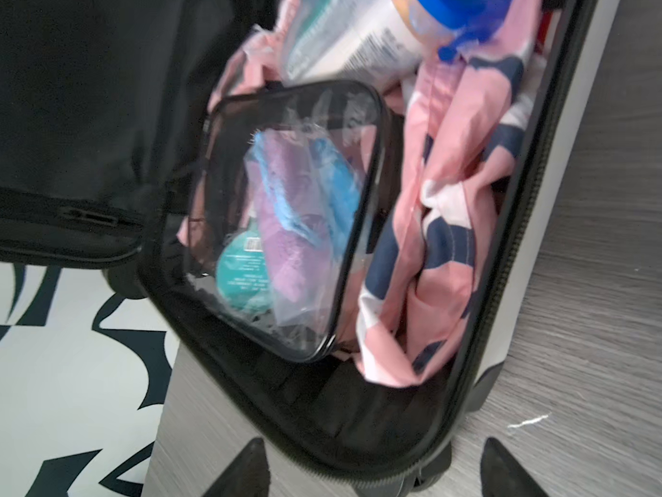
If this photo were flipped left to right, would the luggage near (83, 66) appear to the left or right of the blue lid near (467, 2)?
right
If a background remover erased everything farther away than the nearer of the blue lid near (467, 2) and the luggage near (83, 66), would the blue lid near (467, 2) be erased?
no
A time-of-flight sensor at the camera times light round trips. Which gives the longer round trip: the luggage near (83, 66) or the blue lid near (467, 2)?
the luggage
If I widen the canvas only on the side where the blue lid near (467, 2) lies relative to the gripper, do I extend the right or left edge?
right
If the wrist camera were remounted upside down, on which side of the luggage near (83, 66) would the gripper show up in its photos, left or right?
left
